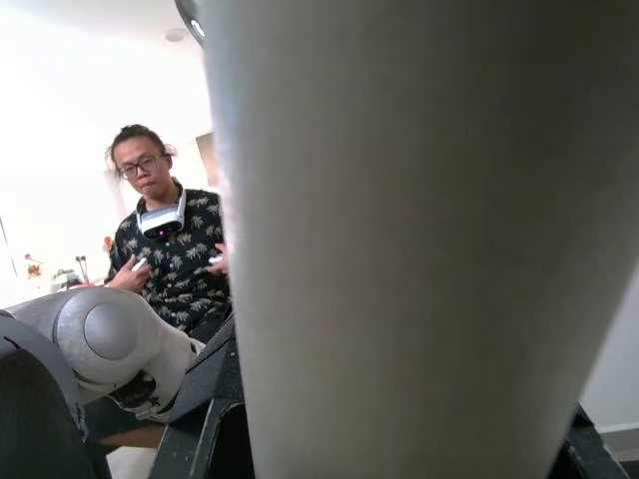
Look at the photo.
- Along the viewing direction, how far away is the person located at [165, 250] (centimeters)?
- 140.9 cm.
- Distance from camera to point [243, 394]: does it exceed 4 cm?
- Yes.
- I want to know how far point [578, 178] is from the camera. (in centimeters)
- 4.3 cm.
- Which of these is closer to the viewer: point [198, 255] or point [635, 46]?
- Point [635, 46].
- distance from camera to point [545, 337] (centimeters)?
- 5.1 cm.
